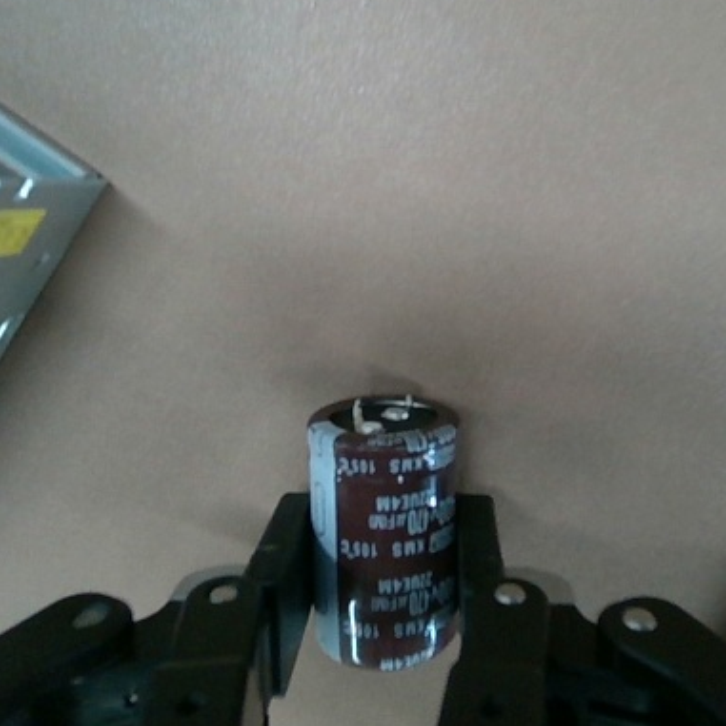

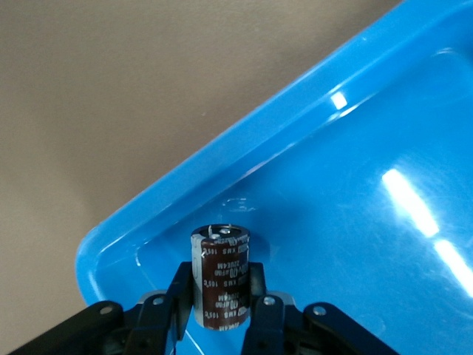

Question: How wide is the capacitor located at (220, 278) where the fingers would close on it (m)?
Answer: 0.03 metres

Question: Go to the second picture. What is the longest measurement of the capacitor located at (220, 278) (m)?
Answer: 0.05 metres

